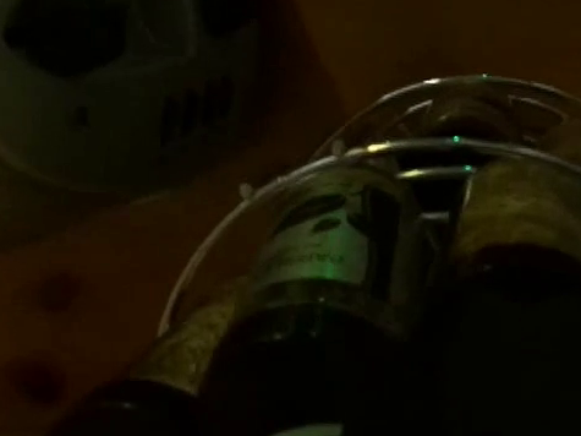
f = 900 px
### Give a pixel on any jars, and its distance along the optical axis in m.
x=322, y=259, 0.174 metres

